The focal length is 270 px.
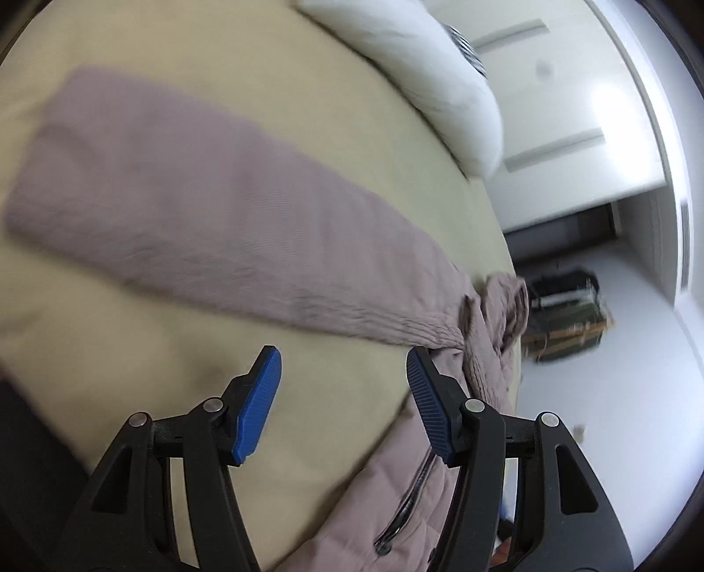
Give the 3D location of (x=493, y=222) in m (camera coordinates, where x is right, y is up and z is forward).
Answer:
(0.682, 0.278, 1.108)

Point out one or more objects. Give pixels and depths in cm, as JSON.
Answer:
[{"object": "beige bed", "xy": [132, 352], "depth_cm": 8.8}]

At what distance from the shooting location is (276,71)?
0.223 meters

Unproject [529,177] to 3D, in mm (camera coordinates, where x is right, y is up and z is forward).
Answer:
(1449, 829, 1659)

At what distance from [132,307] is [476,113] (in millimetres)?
854

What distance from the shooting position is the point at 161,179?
11.4 cm

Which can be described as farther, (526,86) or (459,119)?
(526,86)

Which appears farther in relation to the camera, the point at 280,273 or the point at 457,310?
the point at 457,310

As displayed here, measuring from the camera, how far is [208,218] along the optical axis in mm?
135

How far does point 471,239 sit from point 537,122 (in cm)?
171.7

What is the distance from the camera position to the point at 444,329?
30.4cm

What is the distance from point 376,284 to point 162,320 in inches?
6.62

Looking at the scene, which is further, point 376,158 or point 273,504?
point 376,158

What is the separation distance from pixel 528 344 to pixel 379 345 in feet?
8.670

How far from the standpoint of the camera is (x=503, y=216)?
1.962 meters

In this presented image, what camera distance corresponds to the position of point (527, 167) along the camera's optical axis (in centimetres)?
163.0

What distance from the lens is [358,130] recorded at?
321 mm

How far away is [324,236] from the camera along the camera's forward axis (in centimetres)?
19.9
